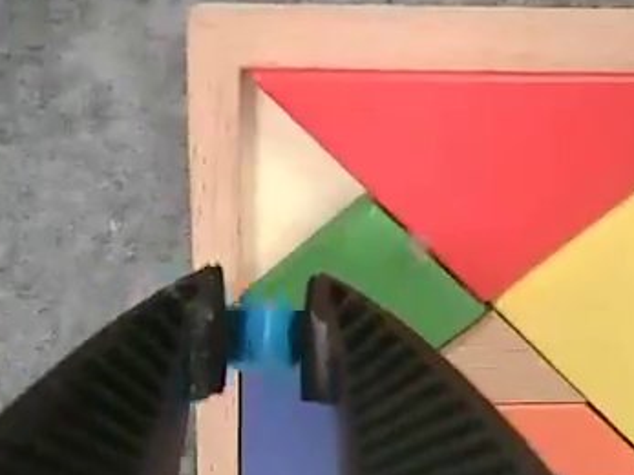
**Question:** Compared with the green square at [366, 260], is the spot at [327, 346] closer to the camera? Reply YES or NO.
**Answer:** YES

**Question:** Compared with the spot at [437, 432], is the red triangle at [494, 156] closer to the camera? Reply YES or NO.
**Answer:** NO

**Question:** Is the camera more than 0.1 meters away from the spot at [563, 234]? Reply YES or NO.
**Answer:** YES

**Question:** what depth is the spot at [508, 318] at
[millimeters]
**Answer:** 172 millimeters or so.

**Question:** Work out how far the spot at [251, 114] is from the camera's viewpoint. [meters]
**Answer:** About 0.152 meters from the camera.

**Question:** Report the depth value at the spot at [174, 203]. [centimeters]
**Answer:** Roughly 16.4 centimeters from the viewpoint.

